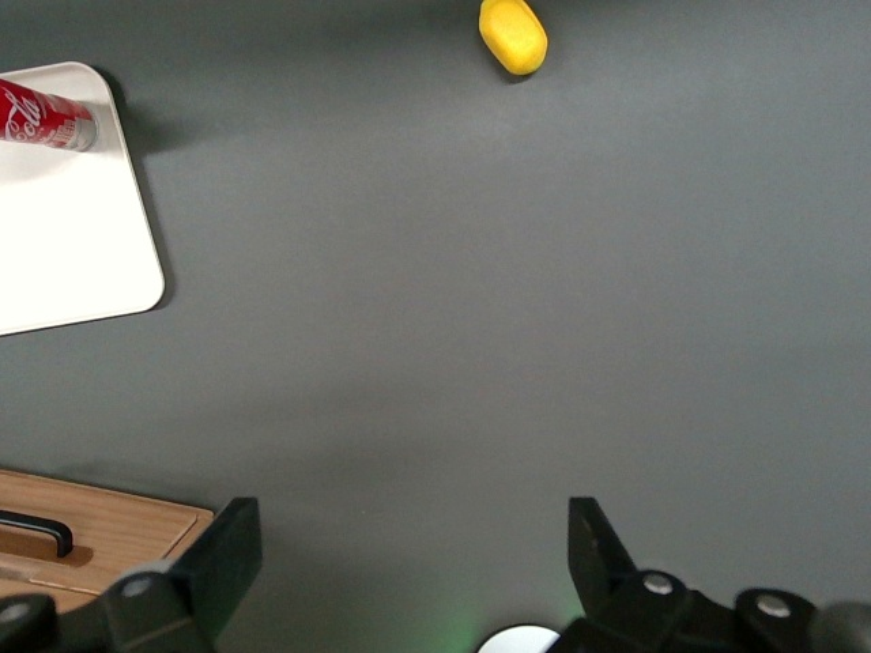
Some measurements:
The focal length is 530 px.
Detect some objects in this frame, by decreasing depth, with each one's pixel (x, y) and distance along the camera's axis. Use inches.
- white tray: [76, 244]; 23.3 in
- wooden drawer box: [114, 532]; 23.0 in
- yellow lemon: [509, 29]; 19.9 in
- red soda can: [26, 114]; 18.5 in

